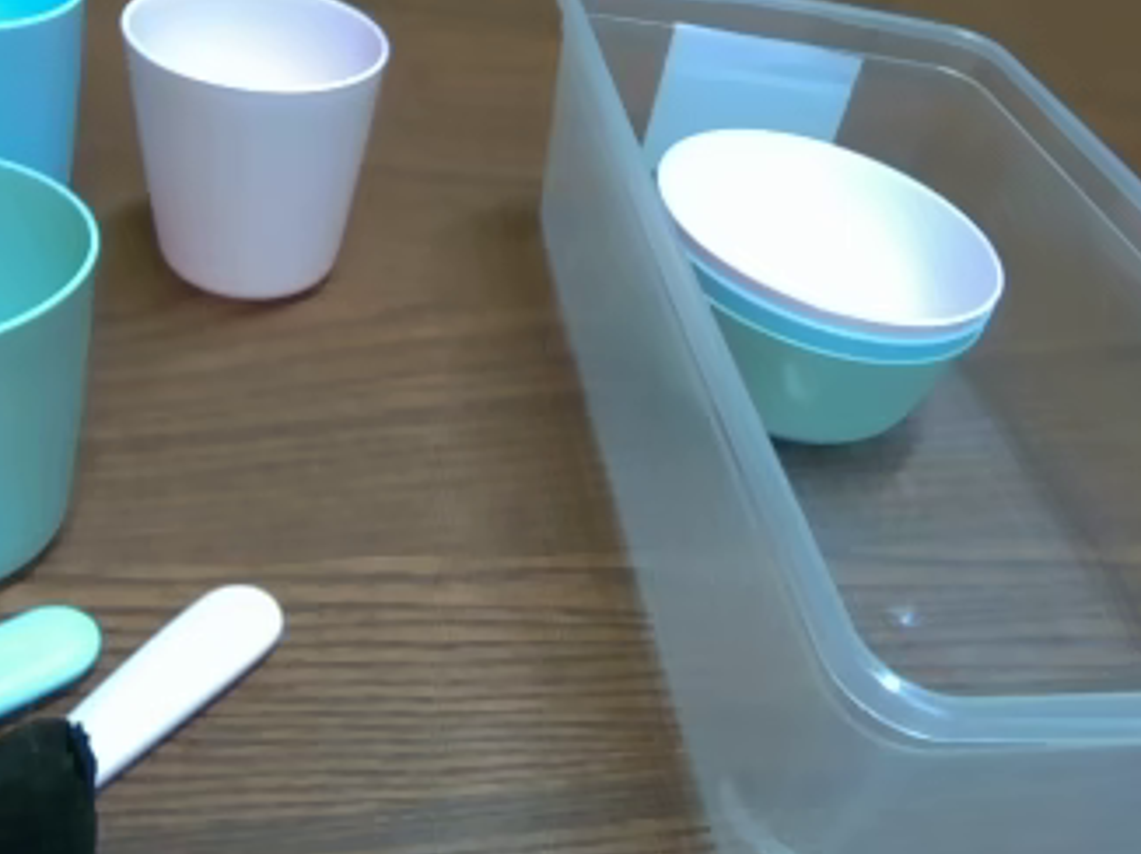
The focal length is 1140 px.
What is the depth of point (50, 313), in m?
0.226
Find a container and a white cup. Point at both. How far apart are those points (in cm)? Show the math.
Container: pixel (1139, 565), depth ~ 36.2 cm
White cup: pixel (260, 201), depth ~ 34.2 cm
Difference in the image plane ~ 29.6 cm
Depth difference = 36.2 - 34.2 = 2.0 cm
Total distance = sqrt(difference in the image plane**2 + depth difference**2) = sqrt(29.6**2 + 2.0**2) = 29.7 cm
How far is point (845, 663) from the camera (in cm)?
18.9
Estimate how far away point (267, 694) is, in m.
0.266
